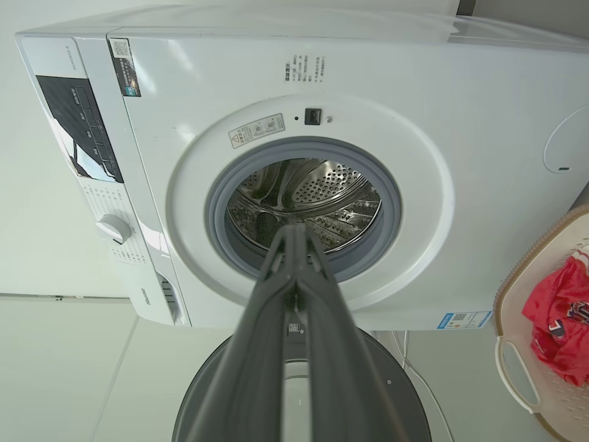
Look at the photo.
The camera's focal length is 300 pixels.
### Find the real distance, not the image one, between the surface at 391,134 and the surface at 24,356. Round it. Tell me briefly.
That's roughly 67 inches.

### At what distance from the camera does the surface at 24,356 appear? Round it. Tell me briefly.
Approximately 50 inches.

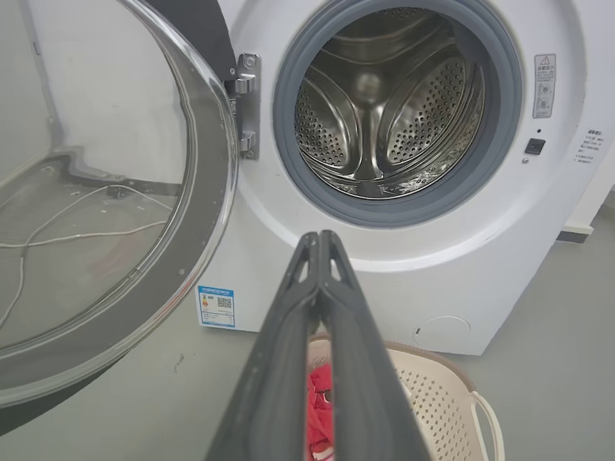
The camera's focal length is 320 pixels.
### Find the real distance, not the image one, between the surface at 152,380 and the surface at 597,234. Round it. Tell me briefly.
That's roughly 65 inches.

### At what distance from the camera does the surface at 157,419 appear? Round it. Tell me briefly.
Approximately 21 inches.

